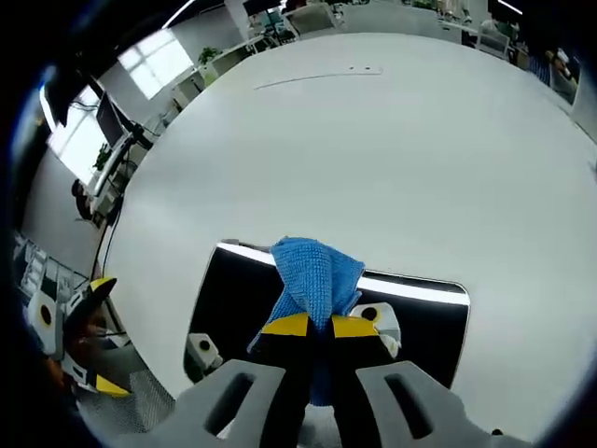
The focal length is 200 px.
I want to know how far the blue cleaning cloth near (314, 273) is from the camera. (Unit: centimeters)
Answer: 10 cm.
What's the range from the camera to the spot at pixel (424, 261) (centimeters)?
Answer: 13 cm.
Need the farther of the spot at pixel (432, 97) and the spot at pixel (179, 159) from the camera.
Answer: The spot at pixel (179, 159).
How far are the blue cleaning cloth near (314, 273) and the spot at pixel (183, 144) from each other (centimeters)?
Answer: 46 cm.
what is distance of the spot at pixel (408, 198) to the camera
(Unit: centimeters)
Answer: 16 cm.
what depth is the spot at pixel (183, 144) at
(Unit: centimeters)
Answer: 36 cm.
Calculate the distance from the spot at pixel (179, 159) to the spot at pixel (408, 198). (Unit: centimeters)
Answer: 42 cm.
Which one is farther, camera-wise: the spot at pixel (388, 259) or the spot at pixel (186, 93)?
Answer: The spot at pixel (186, 93).
